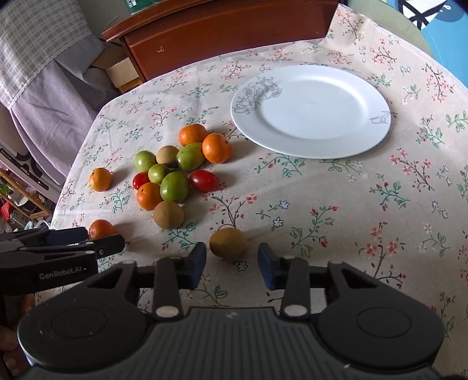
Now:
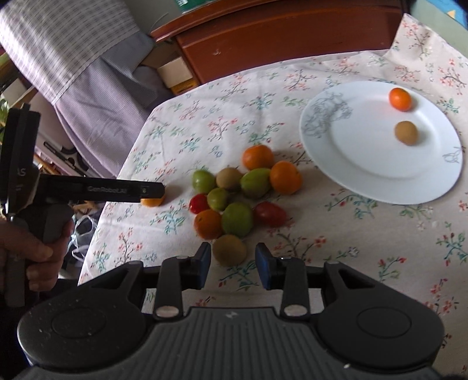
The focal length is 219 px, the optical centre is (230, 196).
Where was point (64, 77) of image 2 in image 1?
[20, 80]
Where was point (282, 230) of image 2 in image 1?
[216, 193]
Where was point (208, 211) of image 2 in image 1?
[148, 184]
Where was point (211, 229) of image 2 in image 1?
[152, 200]
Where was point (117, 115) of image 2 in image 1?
[68, 116]
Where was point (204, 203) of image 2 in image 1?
[145, 179]
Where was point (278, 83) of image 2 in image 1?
[215, 74]
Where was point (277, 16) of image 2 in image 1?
[216, 14]
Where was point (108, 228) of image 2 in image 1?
[62, 218]
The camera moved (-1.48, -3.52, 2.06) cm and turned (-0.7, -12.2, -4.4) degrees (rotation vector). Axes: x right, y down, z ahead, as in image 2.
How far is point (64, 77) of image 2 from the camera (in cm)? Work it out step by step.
Same point in image 1: (20, 80)
Lens distortion: too large to triangulate
Depth by eye ≈ 39.6 cm
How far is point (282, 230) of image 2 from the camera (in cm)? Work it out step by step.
Same point in image 1: (216, 193)
Lens distortion: small
With the camera's turn undone = (216, 193) rotated by (0.7, 12.2, 4.4) degrees = (263, 191)
Disparity in y = 191 − 230 = -39 px
Pixels from centre = 191 − 196 = -5 px
Depth = (focal length × move down − pixels from centre × move ahead) / disparity = (219 × (-3.52) − (-5) × 2.06) / (-39) = (-770.88 − (-10.3)) / (-39) = -760.58 / (-39) = 19.5 cm
